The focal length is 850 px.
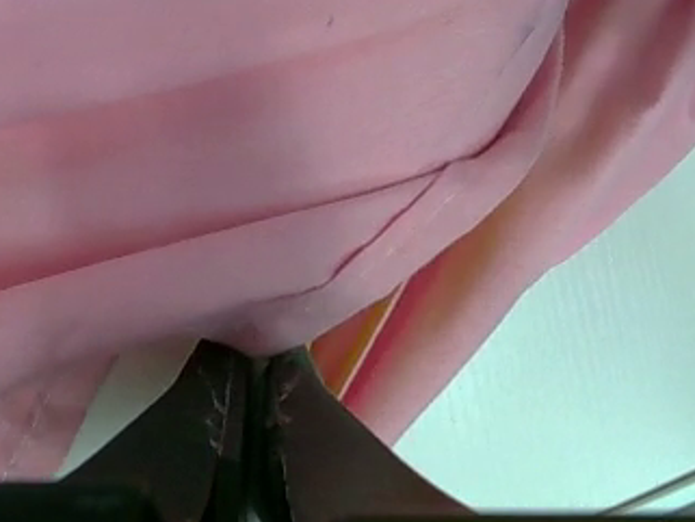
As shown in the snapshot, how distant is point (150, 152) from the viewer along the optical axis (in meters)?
0.12

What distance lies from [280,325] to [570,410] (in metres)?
0.25

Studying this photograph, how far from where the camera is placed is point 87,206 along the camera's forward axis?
124mm

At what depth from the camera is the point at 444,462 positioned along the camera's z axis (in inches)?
13.16

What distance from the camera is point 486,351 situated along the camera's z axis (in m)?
0.33

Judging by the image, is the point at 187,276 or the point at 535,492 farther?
the point at 535,492

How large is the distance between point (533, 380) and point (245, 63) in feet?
0.81

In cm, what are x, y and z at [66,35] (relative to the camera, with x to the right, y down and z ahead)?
(-4.0, -3.2, 11.6)

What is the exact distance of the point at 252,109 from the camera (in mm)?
129

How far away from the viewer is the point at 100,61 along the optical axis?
0.392 feet

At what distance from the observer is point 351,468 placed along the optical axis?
3.36 inches

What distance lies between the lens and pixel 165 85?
124mm

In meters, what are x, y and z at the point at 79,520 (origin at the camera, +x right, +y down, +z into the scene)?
(-0.011, 0.011, 0.035)

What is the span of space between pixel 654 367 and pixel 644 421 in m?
0.02

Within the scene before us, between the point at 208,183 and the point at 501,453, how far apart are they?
245 mm

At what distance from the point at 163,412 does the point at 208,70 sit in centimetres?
5.3

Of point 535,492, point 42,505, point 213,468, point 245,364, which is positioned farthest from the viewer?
point 535,492

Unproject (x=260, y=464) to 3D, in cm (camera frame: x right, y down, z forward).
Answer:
(-1.1, 2.6, 10.7)

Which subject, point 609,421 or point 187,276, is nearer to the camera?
point 187,276

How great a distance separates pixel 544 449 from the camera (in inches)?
13.76

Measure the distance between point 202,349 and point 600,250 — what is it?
250 millimetres

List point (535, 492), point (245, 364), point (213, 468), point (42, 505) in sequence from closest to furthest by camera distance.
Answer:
point (42, 505) → point (213, 468) → point (245, 364) → point (535, 492)

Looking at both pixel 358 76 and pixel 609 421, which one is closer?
pixel 358 76
